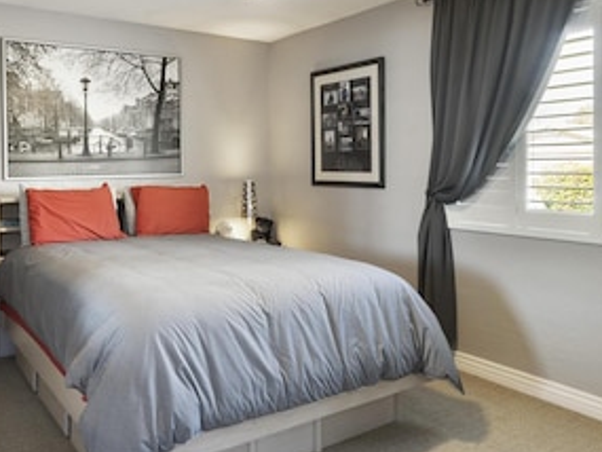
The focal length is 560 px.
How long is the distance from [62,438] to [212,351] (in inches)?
41.8

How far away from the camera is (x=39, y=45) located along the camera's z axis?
368 cm

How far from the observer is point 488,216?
3.40 meters

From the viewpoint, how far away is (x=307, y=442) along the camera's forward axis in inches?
98.0

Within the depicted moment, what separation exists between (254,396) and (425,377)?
0.94m

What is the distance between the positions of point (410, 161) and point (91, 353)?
2.52 metres

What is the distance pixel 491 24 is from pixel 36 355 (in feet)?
9.86

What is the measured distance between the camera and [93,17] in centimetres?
389

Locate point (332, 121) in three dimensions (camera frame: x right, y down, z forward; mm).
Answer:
(224, -825, 4351)

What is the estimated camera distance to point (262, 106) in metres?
4.95

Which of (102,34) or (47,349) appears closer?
(47,349)

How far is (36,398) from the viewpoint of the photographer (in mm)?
2984

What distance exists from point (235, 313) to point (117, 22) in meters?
2.89

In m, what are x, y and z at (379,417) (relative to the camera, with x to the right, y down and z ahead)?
(0.34, 0.86, 2.75)

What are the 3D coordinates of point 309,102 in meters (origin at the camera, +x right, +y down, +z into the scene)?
(0.05, -1.02, 4.54)

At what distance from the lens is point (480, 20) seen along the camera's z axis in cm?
321

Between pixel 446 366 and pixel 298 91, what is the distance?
2.74 m

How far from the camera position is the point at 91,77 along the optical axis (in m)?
3.93

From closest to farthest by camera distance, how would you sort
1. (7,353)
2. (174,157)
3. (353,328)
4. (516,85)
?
(353,328)
(516,85)
(7,353)
(174,157)

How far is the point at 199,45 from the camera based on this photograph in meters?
4.49

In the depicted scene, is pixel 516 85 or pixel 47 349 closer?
pixel 47 349

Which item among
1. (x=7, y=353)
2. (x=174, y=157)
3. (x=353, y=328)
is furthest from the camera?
(x=174, y=157)

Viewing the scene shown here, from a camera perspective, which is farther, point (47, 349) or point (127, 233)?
point (127, 233)
